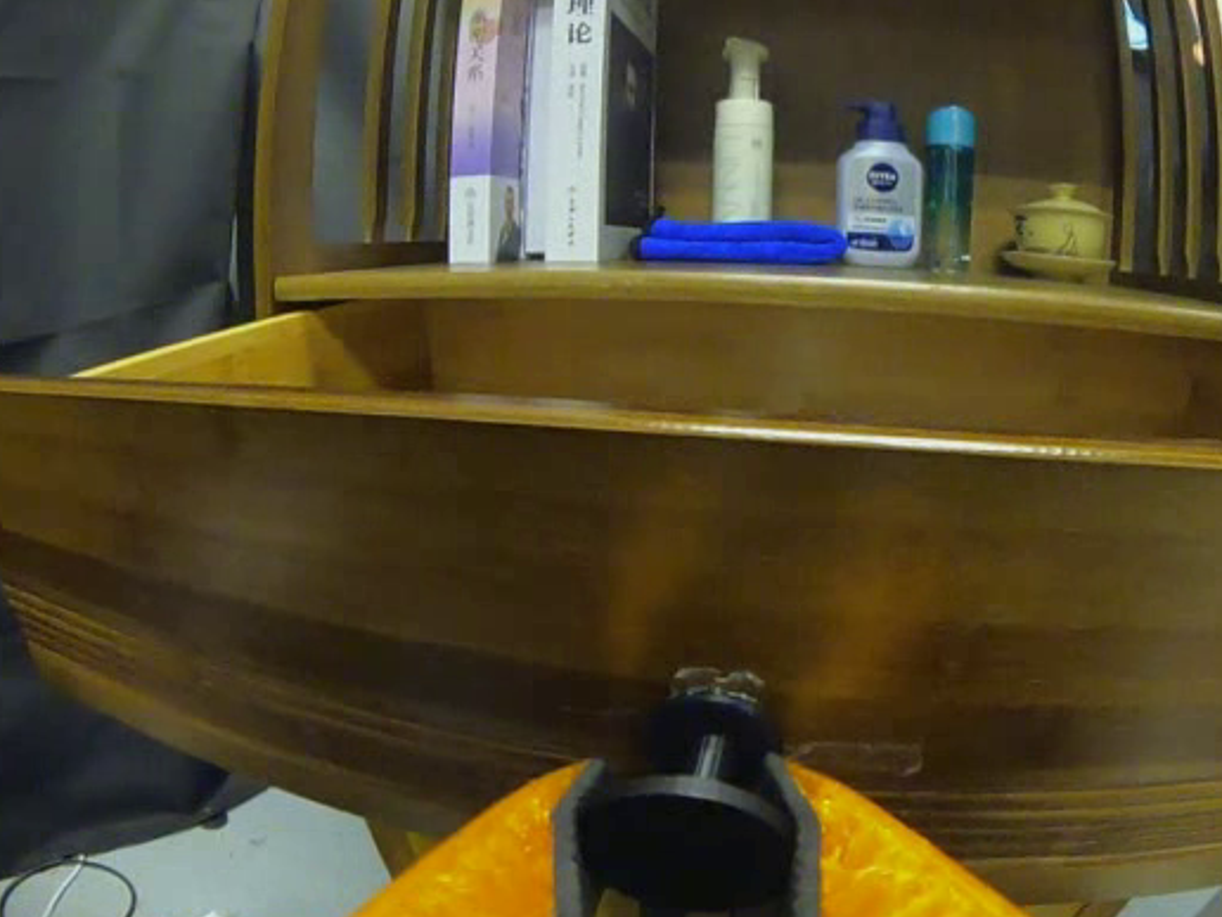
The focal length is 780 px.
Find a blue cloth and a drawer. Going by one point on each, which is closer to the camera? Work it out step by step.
Blue cloth: at (690, 240), depth ≈ 48.1 cm
Drawer: at (1152, 603), depth ≈ 13.4 cm
Comparison: 13.4 < 48.1
Closer: drawer
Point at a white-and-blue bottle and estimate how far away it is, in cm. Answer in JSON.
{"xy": [879, 176], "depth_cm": 49.4}
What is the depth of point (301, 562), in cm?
15.7
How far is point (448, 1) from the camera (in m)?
0.446
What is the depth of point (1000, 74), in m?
0.543
